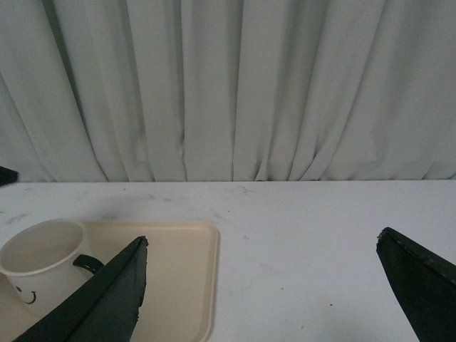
Is the handle located at (90, 263) right of the gripper or left of it? Answer in a sentence.

The handle located at (90, 263) lies to the gripper's left.

how much to move the arm left or right and up or down so it lines up with the mug located at (60, 266)
Answer in a sentence.

Before approaching the mug located at (60, 266), the arm must first move 20 centimeters to the left and 18 centimeters down.

How far is the mug located at (60, 266) beyond where the jaws currently end, along the gripper axis? Answer in a sentence.

For the fingertips to be even with the mug located at (60, 266), the arm must advance 14 centimeters.

distance left right from fingers to the bare plate located at (176, 309)? Answer in a sentence.

Measured sideways from the fingers, the position of the bare plate located at (176, 309) is 7 centimeters to the left.

Vertically, in the tool's frame, how far is it from the tool tip's line to the bare plate located at (176, 309)? Answer in a sentence.

In the gripper frame, the bare plate located at (176, 309)'s up/down displacement from the approach line is 26 centimeters down.

Ignoring left-right and up-down, how far ahead of the fingers along the tool axis is the handle located at (90, 263)? Answer in a sentence.

In the gripper's forward direction, the gap from the tips to the handle located at (90, 263) measures 16 centimeters.

